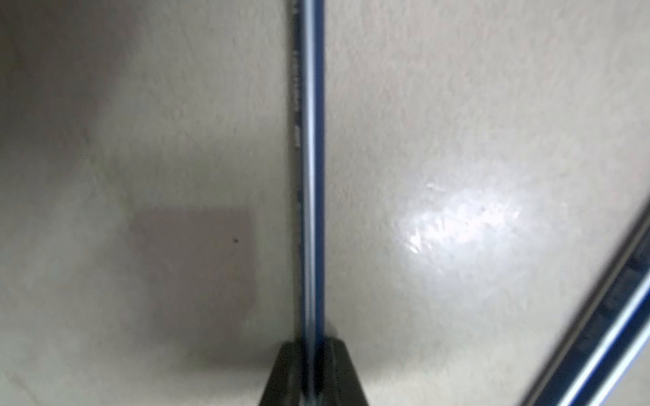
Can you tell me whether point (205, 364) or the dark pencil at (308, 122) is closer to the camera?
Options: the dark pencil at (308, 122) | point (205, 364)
the dark pencil at (308, 122)
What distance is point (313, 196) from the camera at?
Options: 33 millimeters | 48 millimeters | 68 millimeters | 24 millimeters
68 millimeters
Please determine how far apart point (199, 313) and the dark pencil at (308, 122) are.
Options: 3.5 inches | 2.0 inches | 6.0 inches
2.0 inches
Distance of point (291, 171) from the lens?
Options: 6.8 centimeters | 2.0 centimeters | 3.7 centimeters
6.8 centimeters
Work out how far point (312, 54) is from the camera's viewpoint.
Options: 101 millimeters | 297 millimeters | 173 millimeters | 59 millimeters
59 millimeters
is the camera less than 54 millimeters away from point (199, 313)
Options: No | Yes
No
